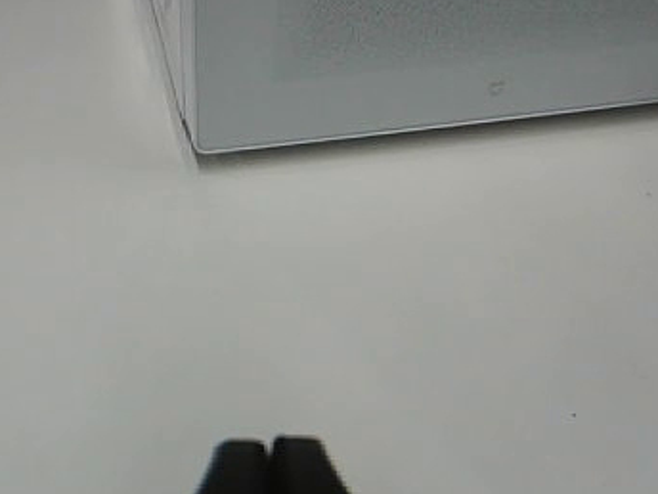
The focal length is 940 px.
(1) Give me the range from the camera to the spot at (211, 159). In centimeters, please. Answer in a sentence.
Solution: The spot at (211, 159) sits 50.0 cm from the camera.
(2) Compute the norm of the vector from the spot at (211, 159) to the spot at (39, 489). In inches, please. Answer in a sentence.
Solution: Going straight from the spot at (211, 159) to the spot at (39, 489) covers 7.9 in.
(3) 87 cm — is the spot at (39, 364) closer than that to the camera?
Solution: Yep
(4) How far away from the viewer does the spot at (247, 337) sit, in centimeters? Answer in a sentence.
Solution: The camera is separated from the spot at (247, 337) by 42.8 cm.
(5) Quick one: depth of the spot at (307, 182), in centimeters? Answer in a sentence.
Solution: In camera coordinates, the spot at (307, 182) has a depth of 49.6 cm.
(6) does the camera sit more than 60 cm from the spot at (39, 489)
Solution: Nope
